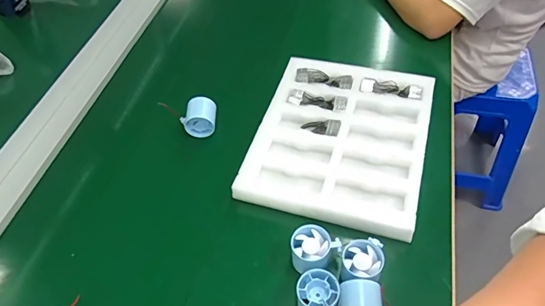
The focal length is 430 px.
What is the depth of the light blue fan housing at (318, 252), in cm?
60.9
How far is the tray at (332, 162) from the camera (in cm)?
74.4
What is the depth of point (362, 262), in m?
0.570
